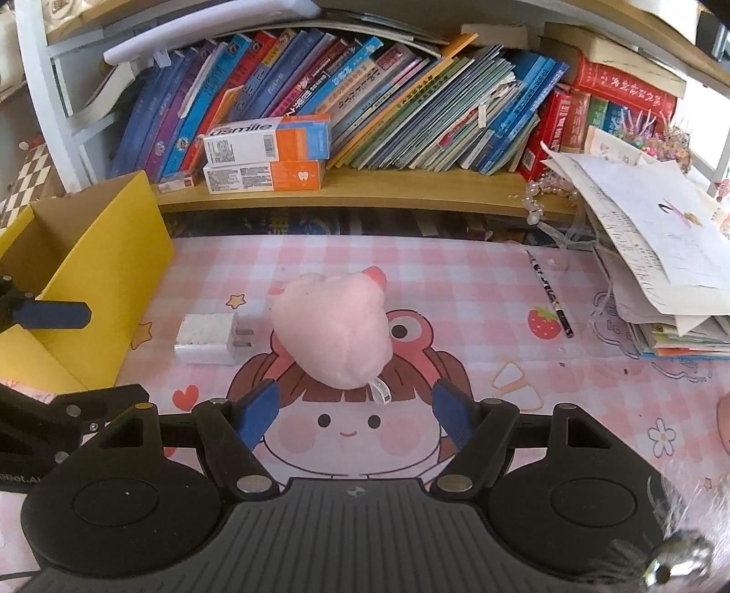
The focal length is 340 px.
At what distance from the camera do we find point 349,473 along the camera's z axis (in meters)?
0.216

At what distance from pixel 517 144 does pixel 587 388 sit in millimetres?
310

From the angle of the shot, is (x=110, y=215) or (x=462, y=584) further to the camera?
(x=110, y=215)

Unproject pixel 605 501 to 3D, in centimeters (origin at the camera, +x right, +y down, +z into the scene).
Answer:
(4.7, 3.7, 4.2)

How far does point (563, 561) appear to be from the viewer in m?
0.033

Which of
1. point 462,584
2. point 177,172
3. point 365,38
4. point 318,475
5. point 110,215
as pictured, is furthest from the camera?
point 177,172

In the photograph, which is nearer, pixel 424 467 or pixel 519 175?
pixel 424 467

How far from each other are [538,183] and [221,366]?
16.46 inches

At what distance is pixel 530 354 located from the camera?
0.274 metres

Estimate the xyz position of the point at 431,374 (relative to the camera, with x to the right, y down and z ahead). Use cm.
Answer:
(6.3, 5.7, 26.7)

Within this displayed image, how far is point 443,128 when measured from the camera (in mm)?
367

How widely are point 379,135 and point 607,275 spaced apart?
335 mm

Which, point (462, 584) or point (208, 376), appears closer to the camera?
point (462, 584)

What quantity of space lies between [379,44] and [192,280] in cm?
33.2

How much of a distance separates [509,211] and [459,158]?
0.345 feet

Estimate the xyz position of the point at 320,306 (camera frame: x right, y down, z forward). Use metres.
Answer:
(-0.022, 0.001, 0.222)

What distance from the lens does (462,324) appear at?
300 millimetres

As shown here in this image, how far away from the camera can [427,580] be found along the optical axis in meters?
0.035

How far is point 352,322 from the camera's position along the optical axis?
0.703ft

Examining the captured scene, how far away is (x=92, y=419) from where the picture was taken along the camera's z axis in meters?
0.110

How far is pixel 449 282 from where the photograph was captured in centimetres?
33.5

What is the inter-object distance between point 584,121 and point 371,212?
0.381 m

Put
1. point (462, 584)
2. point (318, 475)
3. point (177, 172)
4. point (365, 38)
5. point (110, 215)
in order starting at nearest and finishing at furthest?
point (462, 584) → point (318, 475) → point (110, 215) → point (365, 38) → point (177, 172)
